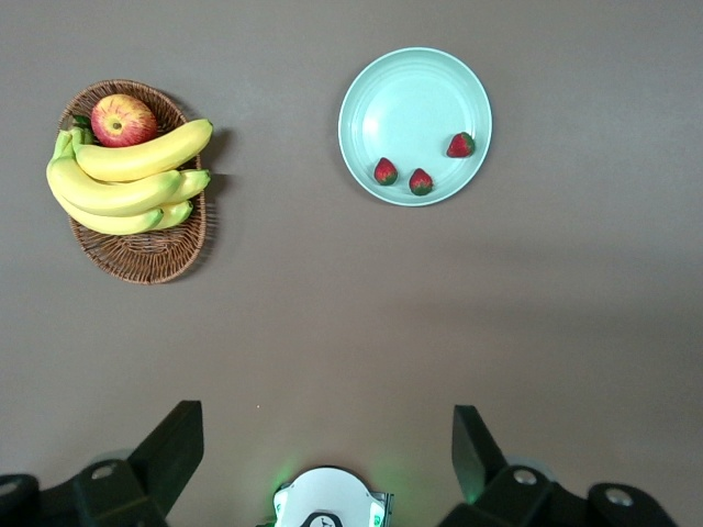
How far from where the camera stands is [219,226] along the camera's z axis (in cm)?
62.7

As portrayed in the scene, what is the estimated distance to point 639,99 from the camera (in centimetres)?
54.8

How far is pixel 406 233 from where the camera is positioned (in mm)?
610

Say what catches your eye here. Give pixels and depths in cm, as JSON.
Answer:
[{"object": "basket", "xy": [136, 247], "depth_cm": 63.3}, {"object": "plate", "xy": [405, 105], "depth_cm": 56.5}, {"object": "strawberries", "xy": [421, 181], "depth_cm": 56.2}]

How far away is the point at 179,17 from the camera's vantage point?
56.1 centimetres

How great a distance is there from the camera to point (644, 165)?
567 mm

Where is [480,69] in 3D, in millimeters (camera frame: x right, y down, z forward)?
(164, -259, 552)

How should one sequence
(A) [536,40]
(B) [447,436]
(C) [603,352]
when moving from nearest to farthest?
1. (A) [536,40]
2. (C) [603,352]
3. (B) [447,436]

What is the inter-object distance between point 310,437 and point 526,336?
381mm

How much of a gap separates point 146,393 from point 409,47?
0.66m

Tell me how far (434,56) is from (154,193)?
391mm

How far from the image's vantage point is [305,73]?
1.865ft

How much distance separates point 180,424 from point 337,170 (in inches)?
19.74

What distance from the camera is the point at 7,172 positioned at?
2.064ft

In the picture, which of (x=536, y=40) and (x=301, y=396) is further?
(x=301, y=396)

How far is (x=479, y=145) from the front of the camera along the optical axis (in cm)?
55.8

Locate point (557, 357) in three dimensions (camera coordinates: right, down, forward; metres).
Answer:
(0.305, 0.134, 0.638)

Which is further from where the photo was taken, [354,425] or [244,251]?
[354,425]
